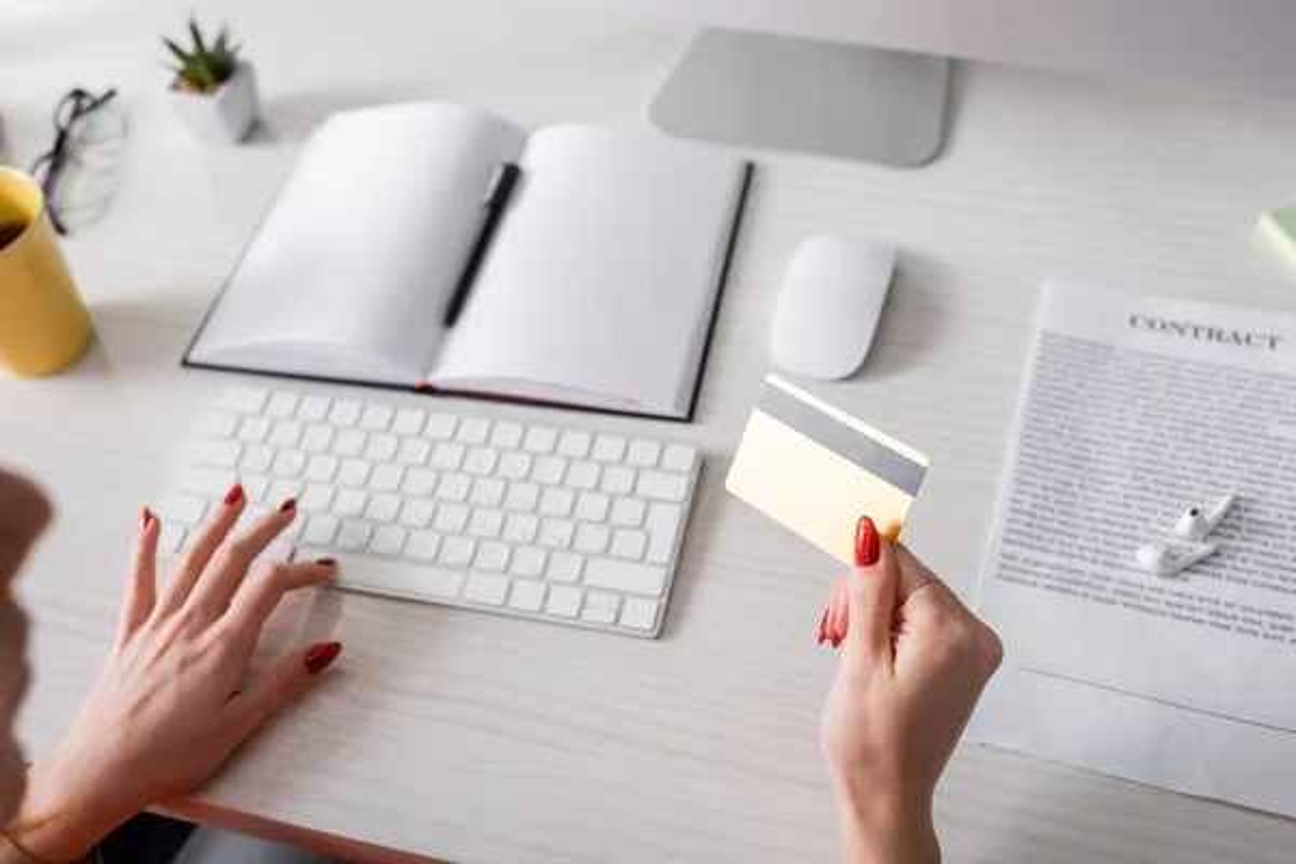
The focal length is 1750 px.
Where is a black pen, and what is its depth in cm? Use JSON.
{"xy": [489, 227], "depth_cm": 103.1}
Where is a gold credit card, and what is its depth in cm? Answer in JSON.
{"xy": [824, 469], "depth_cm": 81.2}
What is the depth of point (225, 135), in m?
1.10
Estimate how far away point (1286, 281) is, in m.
0.98
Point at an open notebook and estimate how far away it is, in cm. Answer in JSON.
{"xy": [538, 273], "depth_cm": 99.6}
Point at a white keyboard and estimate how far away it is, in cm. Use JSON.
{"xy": [452, 504], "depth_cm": 92.8}
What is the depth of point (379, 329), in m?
0.98
